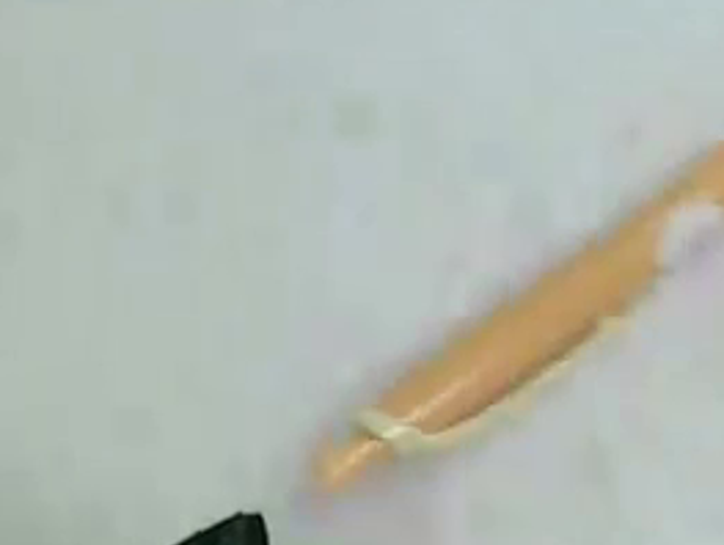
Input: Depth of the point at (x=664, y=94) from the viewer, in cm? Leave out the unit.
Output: 23.5
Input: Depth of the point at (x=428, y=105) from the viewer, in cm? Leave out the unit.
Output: 22.8
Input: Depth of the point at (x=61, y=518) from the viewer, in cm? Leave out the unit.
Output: 18.9
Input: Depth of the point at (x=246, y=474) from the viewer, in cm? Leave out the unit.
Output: 19.5
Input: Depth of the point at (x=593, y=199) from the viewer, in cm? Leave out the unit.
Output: 22.5
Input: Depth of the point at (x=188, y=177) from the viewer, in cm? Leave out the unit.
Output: 21.8
